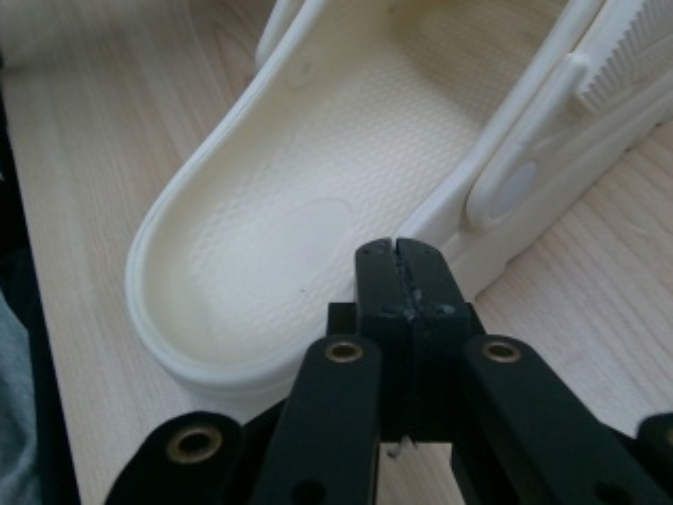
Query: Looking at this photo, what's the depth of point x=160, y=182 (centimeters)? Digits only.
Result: 21.2
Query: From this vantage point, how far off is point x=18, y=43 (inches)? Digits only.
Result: 11.5
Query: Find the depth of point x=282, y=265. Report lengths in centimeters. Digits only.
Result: 17.1
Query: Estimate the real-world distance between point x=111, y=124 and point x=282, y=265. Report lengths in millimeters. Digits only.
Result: 134
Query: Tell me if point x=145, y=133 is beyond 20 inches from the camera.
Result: no
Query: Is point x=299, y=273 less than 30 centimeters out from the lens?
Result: yes
